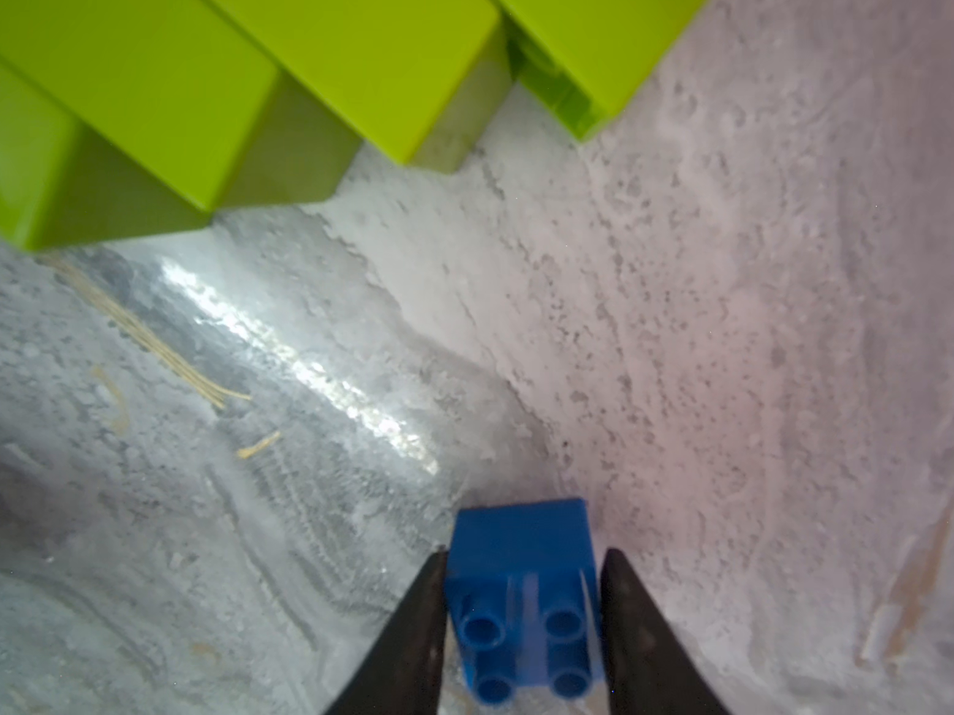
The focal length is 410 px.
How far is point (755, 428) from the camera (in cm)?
9.5
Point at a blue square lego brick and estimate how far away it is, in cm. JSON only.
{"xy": [521, 570], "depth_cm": 8.3}
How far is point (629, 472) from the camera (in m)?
0.098
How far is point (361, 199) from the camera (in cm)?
8.0
